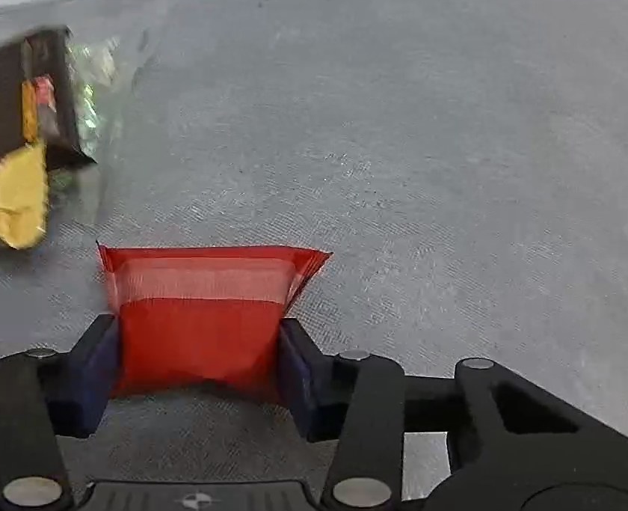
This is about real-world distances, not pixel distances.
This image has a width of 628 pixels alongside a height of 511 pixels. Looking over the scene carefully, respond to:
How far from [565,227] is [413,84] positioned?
0.334ft

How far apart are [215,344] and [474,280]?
106mm

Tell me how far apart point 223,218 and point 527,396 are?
146mm

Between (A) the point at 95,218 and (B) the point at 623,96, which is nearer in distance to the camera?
(A) the point at 95,218

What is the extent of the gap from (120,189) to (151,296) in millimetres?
95

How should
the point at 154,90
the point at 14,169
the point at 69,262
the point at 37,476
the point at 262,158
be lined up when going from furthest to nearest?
1. the point at 154,90
2. the point at 262,158
3. the point at 69,262
4. the point at 14,169
5. the point at 37,476

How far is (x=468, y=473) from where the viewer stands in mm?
65

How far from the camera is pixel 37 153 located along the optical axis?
16.8cm

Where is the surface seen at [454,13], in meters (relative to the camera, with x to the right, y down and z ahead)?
(0.089, -0.140, 0.304)

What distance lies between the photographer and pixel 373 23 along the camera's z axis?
291 millimetres

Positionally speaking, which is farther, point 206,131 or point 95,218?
point 206,131

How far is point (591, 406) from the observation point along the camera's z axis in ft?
0.567

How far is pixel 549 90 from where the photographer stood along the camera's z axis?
0.267 metres

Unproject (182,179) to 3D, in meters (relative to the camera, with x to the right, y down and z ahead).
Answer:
(-0.053, -0.030, 0.219)

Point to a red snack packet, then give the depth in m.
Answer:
[204,318], 0.135 m

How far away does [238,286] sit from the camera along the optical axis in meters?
0.139

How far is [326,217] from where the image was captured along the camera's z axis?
8.33 inches

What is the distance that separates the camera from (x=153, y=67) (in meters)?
0.262
